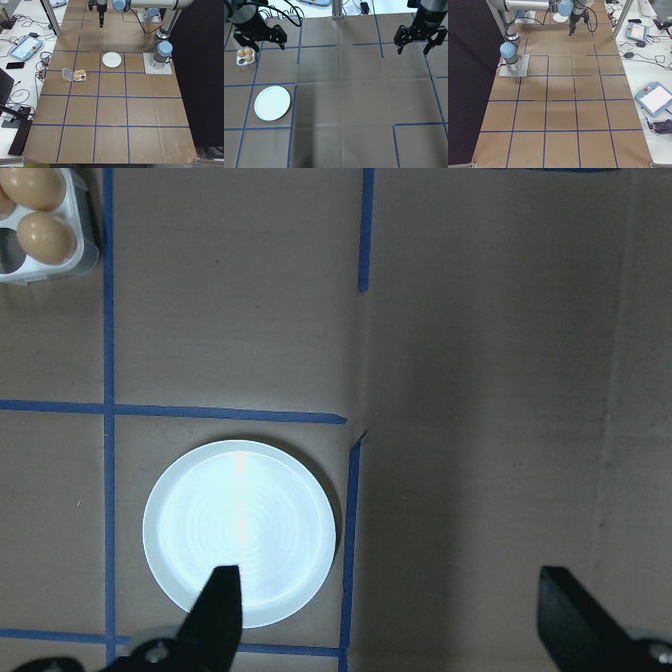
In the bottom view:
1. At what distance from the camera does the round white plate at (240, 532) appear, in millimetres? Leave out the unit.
474
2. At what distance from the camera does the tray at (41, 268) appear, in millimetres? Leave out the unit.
424
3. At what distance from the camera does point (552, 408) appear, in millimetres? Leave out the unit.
457
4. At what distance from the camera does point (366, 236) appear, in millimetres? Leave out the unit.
444
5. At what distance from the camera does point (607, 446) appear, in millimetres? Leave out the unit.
460
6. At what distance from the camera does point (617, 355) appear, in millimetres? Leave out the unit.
450
